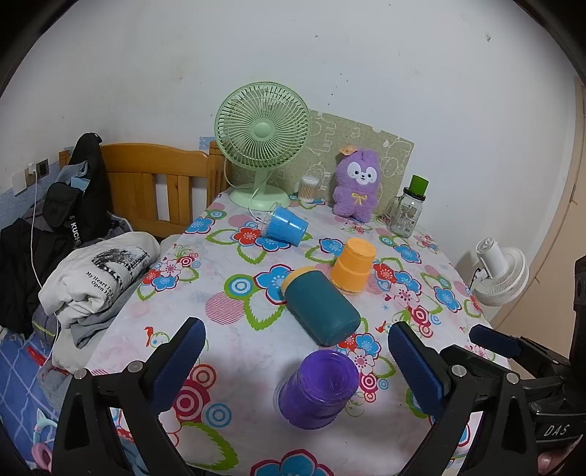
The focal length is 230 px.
If a grayscale depth render shows close things white and distant things black, which would be blacker, the green fan or the purple cup at (x=324, y=382)?
Options: the purple cup | the green fan

the green fan

If x-coordinates increased from the right edge toward the left edge, would the green fan have a lower x-coordinate than the orange cup at (x=351, y=271)?
Options: yes | no

no

If the arm is centered on the orange cup at (x=351, y=271) and needs to be centered on the green fan, does it move left or right in the camera view?
Options: right | left

left

Pulled directly away from the camera, would the green fan lead the way ahead of the purple cup at (x=324, y=382)?
Options: yes | no

yes

If the picture were flipped upside down, would the orange cup at (x=351, y=271) be below the purple cup at (x=324, y=382)?
Options: yes | no

yes

